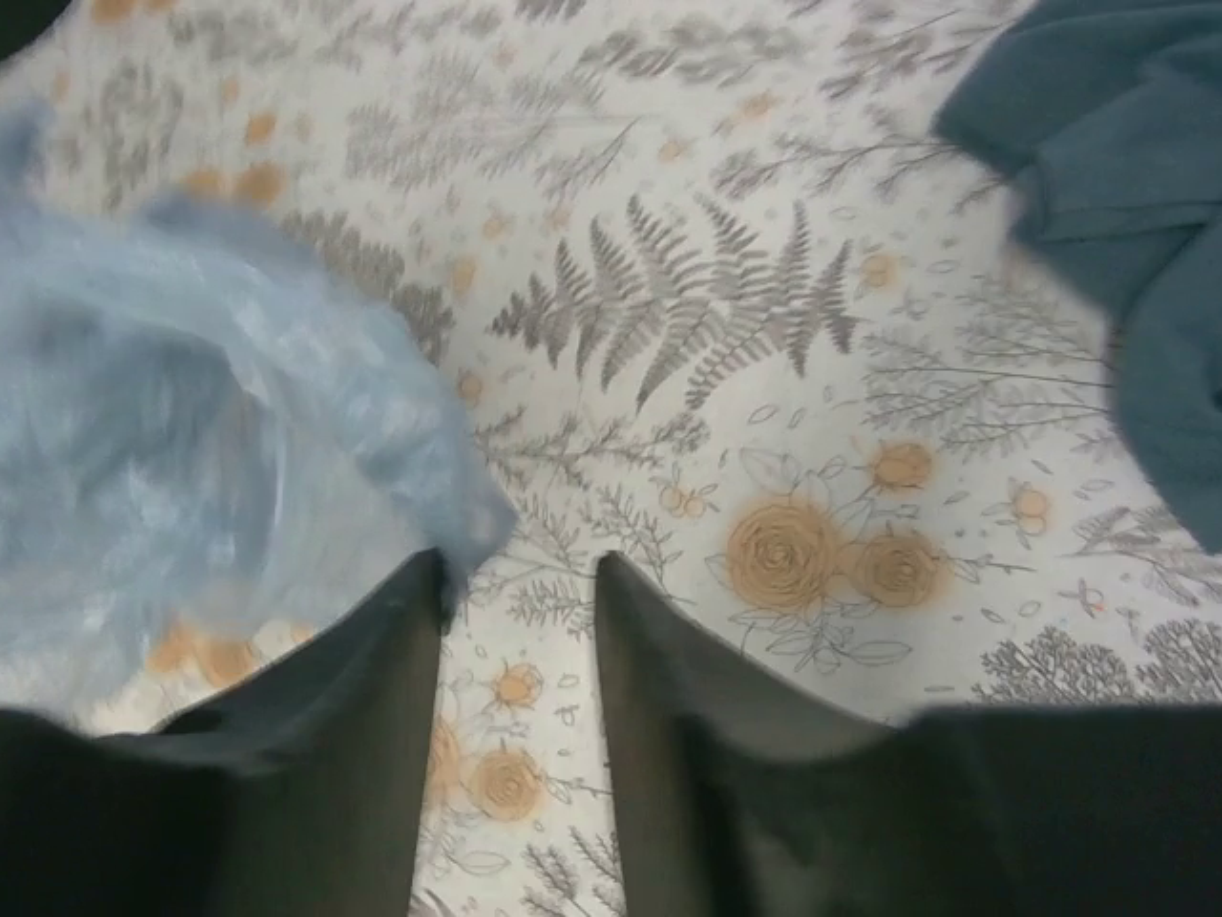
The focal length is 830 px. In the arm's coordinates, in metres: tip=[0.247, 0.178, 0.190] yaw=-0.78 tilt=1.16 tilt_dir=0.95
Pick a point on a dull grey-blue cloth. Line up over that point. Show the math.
Dull grey-blue cloth: at (1138, 106)
Spot straight below the gripper: (688, 629)
Gap right in the picture ≈ 0.167 m
Gap up in the picture ≈ 0.167 m
Picture right, in the arm's axes = (cos(yaw), sin(yaw)) = (cos(-0.78), sin(-0.78)) = (0.711, -0.703)
Picture up, in the arm's axes = (-sin(yaw), cos(yaw)) = (0.703, 0.711)
Move = gap right · picture right + gap up · picture up = 0.167 · (0.711, -0.703) + 0.167 · (0.703, 0.711) = (0.236, 0.001) m
New position = tip + move = (0.247, 0.178) + (0.236, 0.001) = (0.483, 0.179) m
Distance to move = √(0.236² + 0.001²) = 0.236 m
Lined up before the move (within 0.02 m)? 0.236 ≥ 0.02, so no
